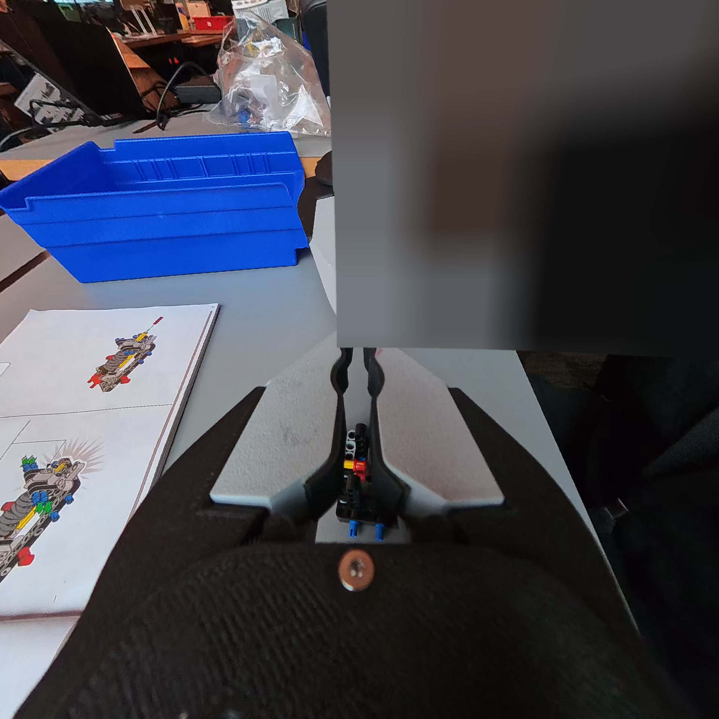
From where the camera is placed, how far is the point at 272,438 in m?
0.078

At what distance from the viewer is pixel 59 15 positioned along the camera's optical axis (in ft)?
2.053

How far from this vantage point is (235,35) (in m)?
0.498

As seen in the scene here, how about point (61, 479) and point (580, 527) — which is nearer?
point (580, 527)

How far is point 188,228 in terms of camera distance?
0.332 meters

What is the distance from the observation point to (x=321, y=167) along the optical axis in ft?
0.711

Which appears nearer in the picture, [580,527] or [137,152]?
[580,527]

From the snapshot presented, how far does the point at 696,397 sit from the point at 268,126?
63.3 centimetres

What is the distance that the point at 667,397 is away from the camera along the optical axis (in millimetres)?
196

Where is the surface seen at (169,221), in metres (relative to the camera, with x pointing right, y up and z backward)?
(-0.203, 0.148, -0.322)

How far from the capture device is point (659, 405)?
20.0 cm

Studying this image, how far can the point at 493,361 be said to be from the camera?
0.277 metres

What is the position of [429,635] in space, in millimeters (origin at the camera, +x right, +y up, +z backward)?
(10, -39, -43)

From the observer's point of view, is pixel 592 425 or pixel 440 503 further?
pixel 592 425

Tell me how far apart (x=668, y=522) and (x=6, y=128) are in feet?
12.054

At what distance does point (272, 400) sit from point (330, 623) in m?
0.058

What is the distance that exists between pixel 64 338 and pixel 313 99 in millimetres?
498

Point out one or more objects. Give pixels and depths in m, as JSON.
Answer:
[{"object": "blue bin", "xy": [167, 225], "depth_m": 0.327}]
